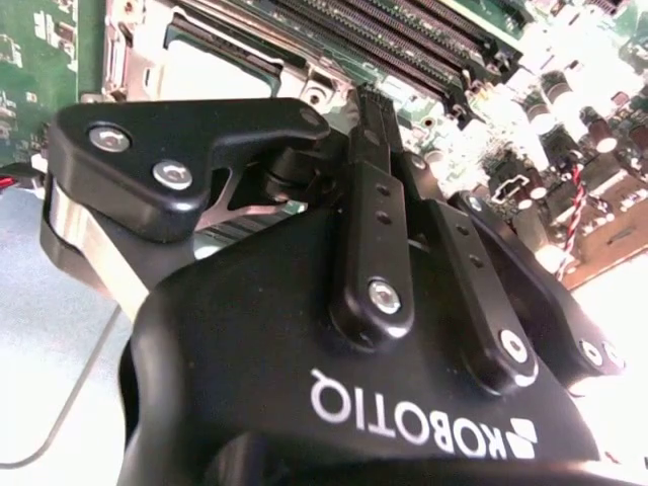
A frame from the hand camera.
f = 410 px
- camera proximity point [484, 160] vs point [360, 432]: point [360, 432]
- deeper of point [179, 155] and point [643, 192]: point [643, 192]
- point [534, 190] camera range (inches): 6.4
- point [486, 87] camera depth (inches): 5.1
- est. distance point [179, 155] to point [643, 192] (inches): 6.7
- point [355, 81] depth (from camera) (inches): 5.8
